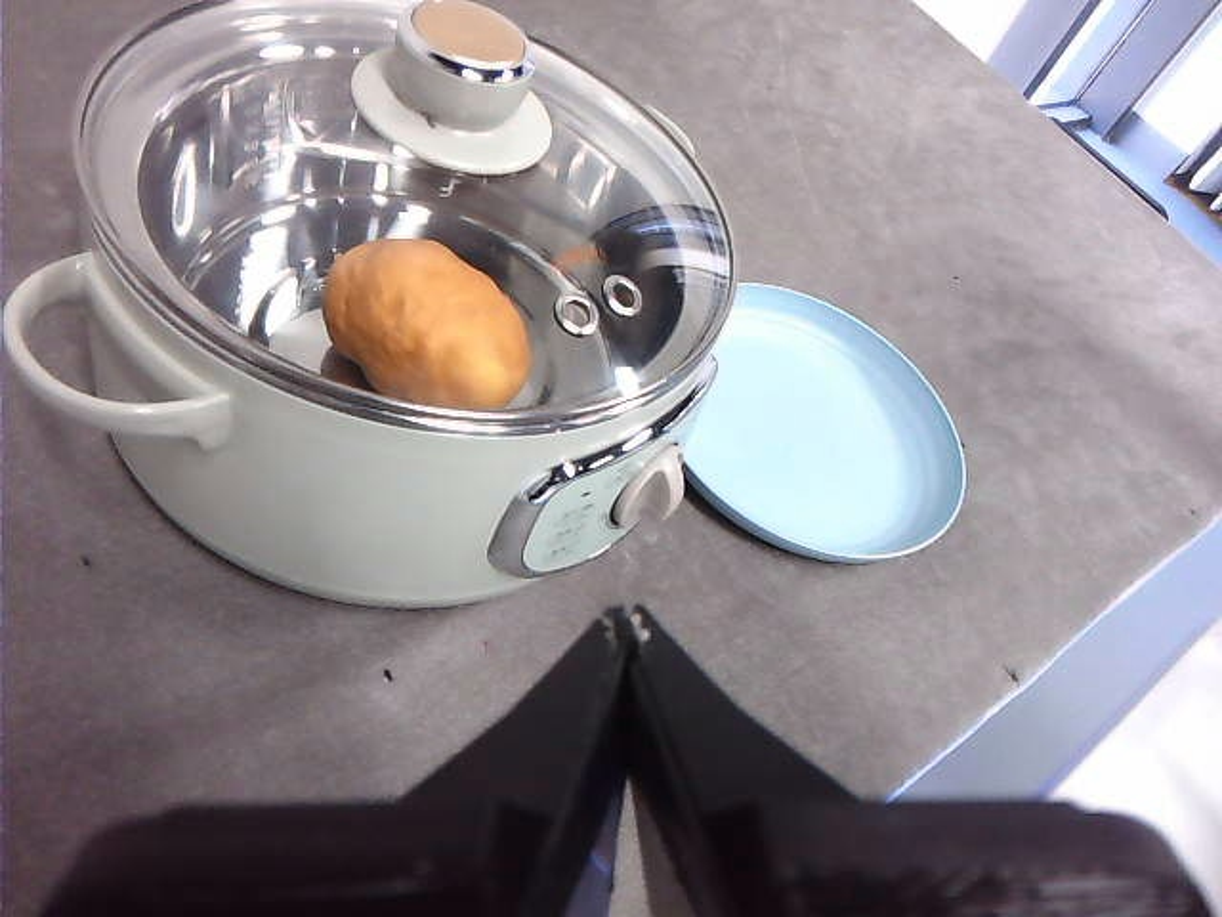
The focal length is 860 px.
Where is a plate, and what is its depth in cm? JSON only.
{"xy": [823, 428], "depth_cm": 51.5}
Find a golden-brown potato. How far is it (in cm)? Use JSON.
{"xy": [426, 321], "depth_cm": 33.0}
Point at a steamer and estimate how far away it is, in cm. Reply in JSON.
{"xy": [382, 461], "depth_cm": 26.7}
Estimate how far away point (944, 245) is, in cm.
69.8
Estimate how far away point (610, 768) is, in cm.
11.0
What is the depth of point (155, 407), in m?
0.25
